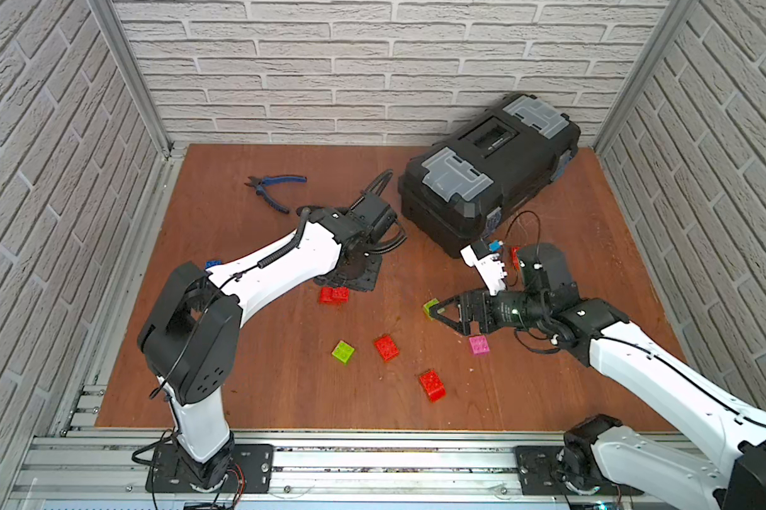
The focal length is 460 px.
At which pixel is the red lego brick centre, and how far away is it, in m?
(386, 346), 0.878 m
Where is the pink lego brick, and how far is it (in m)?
(478, 343), 0.881 m
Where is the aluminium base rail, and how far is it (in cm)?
(326, 486), 74.8 cm
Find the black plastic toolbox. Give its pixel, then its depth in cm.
(452, 194), 90.5 cm
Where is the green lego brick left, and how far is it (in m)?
(342, 351), 0.868 m
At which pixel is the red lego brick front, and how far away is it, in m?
(433, 385), 0.832 m
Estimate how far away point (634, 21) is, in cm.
99.5
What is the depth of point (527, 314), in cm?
68.4
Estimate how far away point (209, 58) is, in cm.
106.4
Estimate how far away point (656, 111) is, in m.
1.05
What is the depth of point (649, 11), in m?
0.97
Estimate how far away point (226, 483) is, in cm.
74.0
